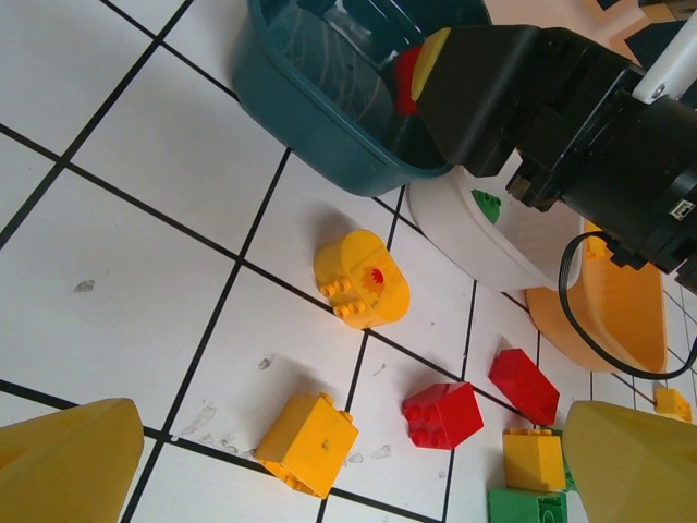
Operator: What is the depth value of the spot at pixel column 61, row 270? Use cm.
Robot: approx. 19.6 centimetres
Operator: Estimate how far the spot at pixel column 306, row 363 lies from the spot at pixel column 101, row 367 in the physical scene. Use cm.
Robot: approx. 10.9 centimetres
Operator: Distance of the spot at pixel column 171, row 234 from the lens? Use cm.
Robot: approx. 23.1 centimetres
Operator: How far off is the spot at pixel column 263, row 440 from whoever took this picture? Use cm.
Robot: approx. 23.1 centimetres
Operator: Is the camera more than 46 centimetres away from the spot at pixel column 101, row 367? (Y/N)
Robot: N
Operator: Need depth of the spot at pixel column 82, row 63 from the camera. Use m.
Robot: approx. 0.225 metres
